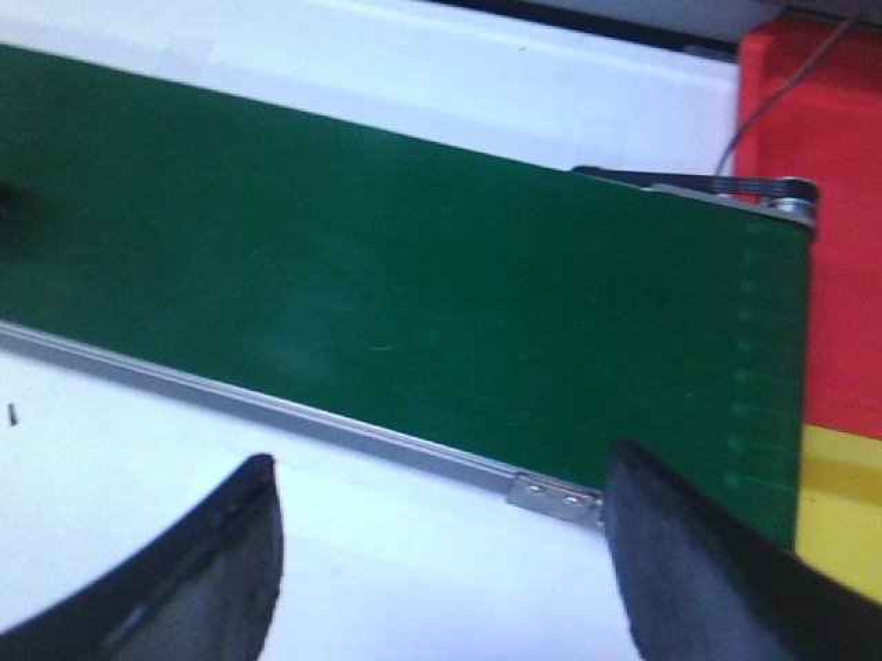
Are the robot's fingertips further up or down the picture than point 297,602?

up

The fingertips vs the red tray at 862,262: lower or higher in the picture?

lower

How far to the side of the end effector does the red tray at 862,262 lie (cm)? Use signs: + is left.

-24.0

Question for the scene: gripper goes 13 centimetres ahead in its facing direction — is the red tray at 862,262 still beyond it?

yes

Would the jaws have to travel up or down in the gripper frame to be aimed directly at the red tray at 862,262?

down

